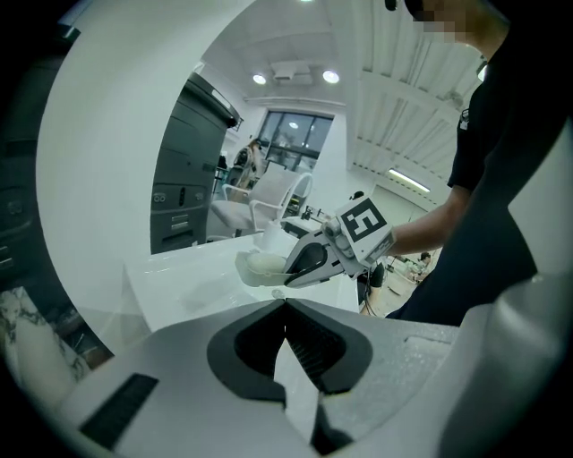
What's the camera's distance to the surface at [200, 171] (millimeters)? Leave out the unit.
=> 563
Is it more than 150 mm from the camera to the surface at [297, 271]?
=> Yes
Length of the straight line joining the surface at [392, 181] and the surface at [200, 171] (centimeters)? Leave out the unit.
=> 544.8
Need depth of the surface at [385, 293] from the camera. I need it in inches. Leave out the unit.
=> 88.8
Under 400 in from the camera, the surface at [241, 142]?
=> Yes
